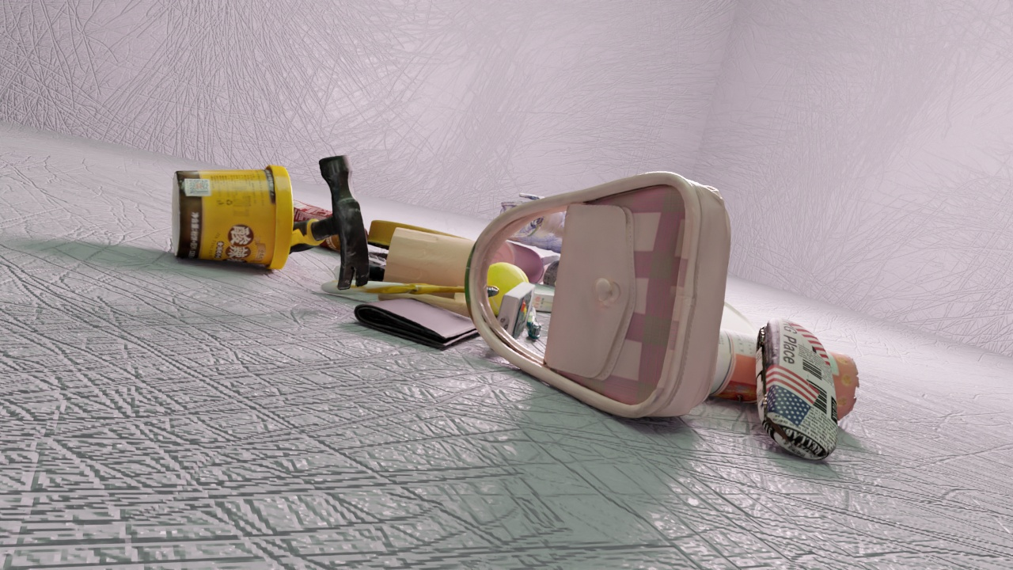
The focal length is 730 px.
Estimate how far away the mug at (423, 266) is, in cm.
84.1
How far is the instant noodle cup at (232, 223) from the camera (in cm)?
80.7
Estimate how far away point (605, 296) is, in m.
0.578
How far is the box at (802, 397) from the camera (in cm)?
63.0
